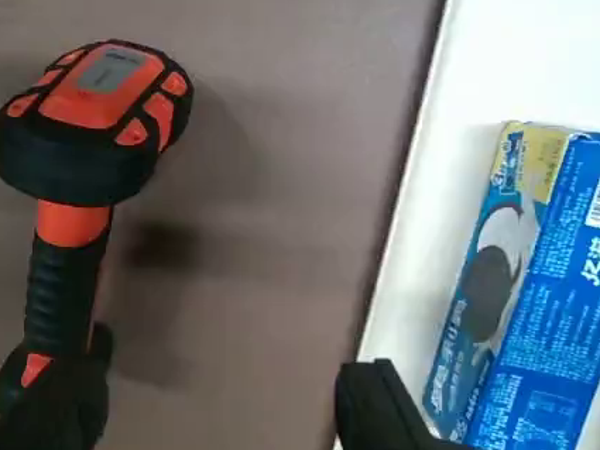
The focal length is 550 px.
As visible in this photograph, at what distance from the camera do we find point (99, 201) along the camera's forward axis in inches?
8.74

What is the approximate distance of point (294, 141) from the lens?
0.30 meters

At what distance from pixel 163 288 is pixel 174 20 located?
0.15m

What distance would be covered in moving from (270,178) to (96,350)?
0.14 metres

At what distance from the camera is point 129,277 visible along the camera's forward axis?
322 mm

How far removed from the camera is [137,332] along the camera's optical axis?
1.087 feet

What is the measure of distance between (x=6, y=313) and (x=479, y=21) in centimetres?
32.2

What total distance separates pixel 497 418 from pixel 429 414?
0.177 ft

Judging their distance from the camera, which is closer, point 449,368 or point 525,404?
point 525,404

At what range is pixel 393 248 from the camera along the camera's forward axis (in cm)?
31.9

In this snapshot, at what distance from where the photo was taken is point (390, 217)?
0.32 m

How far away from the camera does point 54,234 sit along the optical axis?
0.786 feet

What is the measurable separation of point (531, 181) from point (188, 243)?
0.18 m

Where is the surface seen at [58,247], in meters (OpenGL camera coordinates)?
(-0.110, -0.010, -0.242)

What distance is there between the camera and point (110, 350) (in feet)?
1.08

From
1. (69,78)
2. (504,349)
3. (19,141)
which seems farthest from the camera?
(504,349)

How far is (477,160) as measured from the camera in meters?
0.31

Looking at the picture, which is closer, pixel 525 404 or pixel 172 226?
pixel 525 404

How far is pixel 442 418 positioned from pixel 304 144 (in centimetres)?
17.0

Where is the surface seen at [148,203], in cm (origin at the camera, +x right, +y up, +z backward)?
(-8.8, 1.2, -31.1)

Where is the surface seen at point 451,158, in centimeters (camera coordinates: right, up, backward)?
(8.2, 3.7, -30.6)

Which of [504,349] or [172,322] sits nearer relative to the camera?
[504,349]

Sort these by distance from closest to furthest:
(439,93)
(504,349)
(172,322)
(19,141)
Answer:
(19,141), (504,349), (439,93), (172,322)
